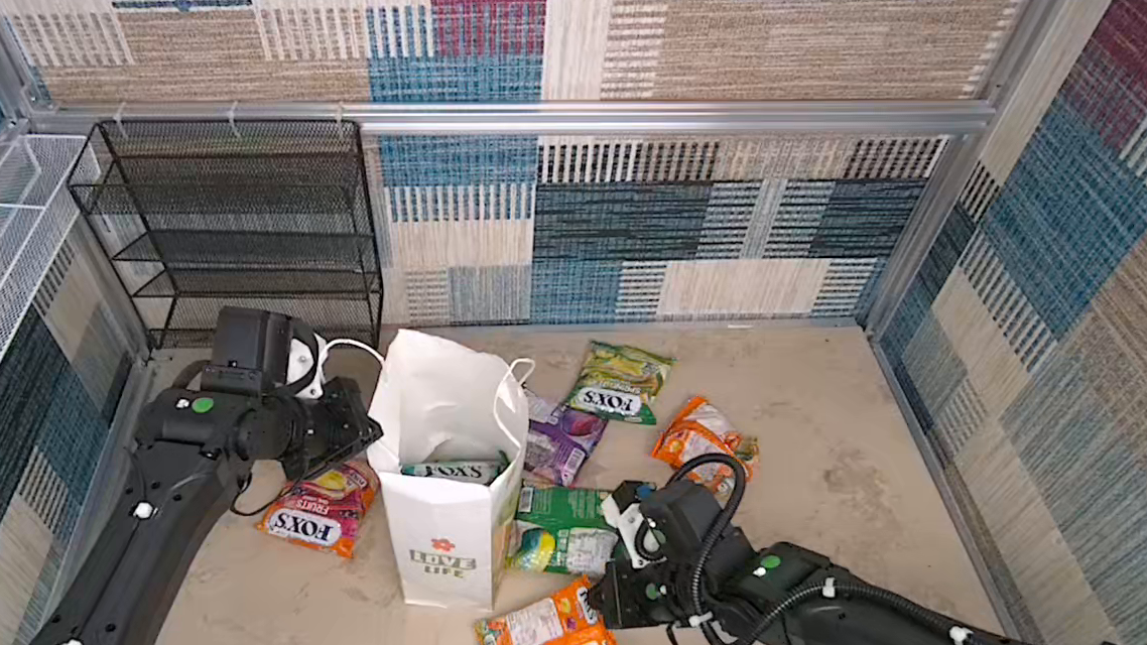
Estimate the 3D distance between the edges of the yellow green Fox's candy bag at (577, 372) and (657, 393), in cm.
12.1
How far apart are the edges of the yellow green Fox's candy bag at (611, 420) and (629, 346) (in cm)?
14.0
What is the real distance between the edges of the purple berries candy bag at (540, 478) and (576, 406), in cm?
12.3
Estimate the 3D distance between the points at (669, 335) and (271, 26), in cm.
73.8
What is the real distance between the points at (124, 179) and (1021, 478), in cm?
121.3
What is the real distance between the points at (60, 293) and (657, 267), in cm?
87.2
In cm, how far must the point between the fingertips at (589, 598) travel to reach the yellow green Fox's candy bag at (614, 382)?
37.4
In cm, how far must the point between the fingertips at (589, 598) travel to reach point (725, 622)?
23.3
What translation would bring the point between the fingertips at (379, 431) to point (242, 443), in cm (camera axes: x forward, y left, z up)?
-24.5, 6.9, 0.0
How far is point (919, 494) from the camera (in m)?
1.051
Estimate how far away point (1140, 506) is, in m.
0.780
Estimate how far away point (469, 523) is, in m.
0.779
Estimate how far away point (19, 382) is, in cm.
94.7
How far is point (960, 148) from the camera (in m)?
1.016
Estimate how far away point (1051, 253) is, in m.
0.896
